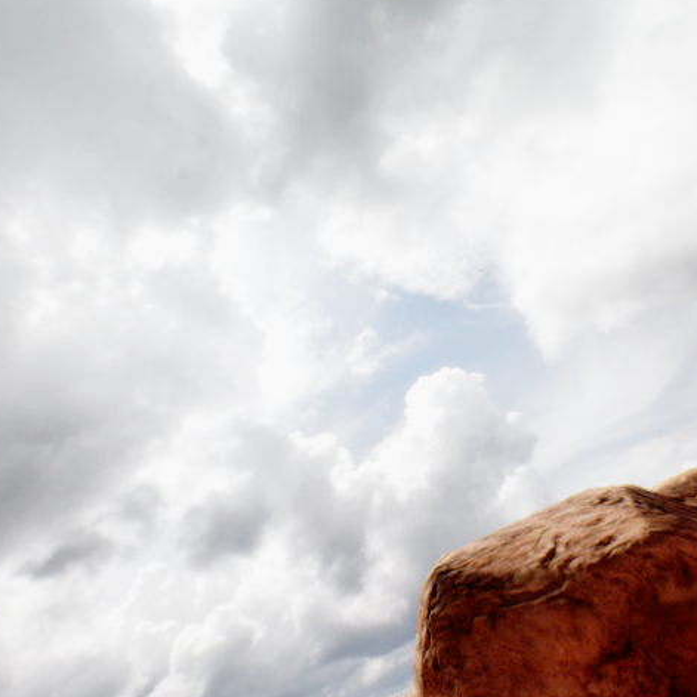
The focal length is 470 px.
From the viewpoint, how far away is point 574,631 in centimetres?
1328

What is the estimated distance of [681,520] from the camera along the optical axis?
15.9m

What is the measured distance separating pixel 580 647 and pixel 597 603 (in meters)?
1.23

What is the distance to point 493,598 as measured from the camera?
14951 mm

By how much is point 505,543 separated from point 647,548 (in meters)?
4.64

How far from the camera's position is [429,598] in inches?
644

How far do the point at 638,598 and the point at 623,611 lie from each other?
60 centimetres

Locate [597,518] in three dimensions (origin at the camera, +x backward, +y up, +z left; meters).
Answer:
(-16.98, -6.10, -9.06)

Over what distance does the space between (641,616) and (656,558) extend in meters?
1.61

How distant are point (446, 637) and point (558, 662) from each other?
3504 mm

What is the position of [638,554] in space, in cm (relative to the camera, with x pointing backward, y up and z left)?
(-1402, -609, -871)

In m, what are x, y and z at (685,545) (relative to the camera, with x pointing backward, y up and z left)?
(-14.10, -5.92, -10.26)

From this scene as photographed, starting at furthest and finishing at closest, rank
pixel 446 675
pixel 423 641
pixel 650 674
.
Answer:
1. pixel 423 641
2. pixel 446 675
3. pixel 650 674

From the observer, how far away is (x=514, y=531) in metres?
18.3

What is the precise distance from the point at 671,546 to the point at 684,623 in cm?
202

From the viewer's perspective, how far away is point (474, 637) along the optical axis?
1470 cm

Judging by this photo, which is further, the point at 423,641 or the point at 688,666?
the point at 423,641

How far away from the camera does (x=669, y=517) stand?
636 inches

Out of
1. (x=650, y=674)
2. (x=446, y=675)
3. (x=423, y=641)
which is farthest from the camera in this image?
(x=423, y=641)

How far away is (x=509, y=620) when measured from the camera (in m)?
14.2

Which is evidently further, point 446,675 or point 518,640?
point 446,675

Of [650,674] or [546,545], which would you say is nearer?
[650,674]

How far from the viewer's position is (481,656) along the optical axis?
47.0 ft
